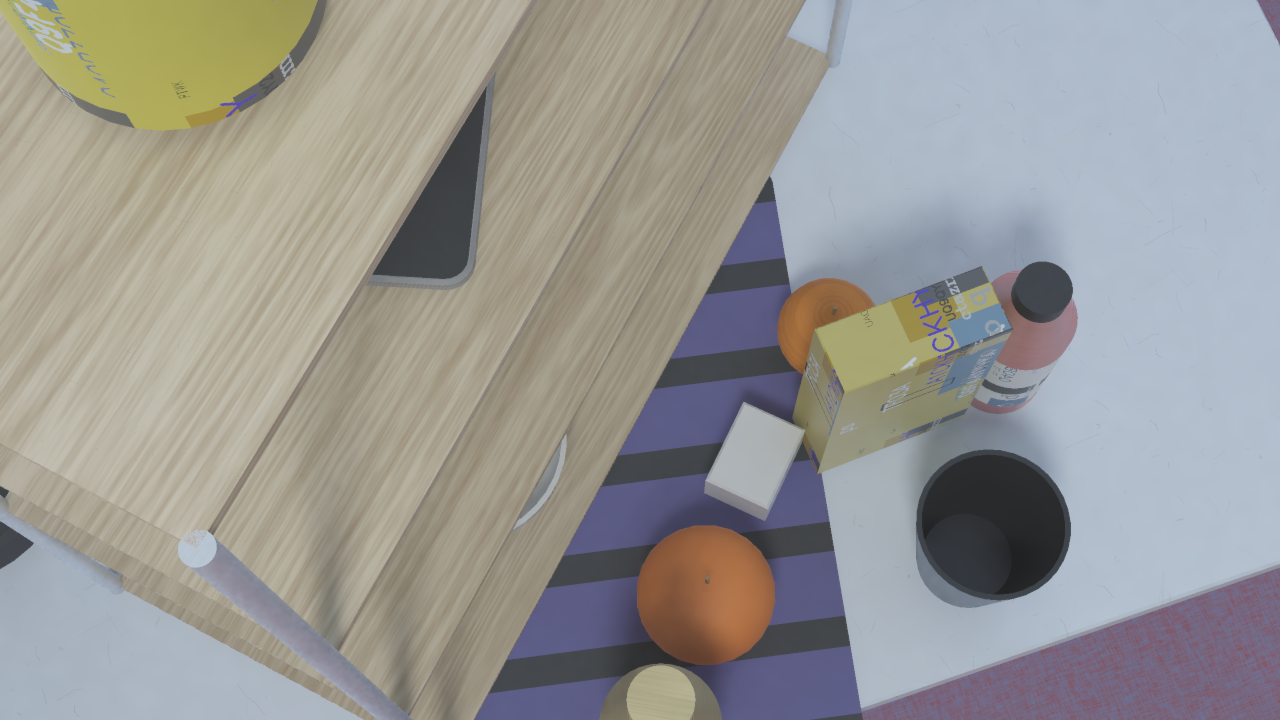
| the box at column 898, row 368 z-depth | 34.9 inches. |
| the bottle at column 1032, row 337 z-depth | 37.1 inches. |
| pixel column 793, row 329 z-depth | 39.9 inches. |
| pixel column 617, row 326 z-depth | 34.0 inches. |
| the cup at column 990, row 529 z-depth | 40.2 inches. |
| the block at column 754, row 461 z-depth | 39.6 inches. |
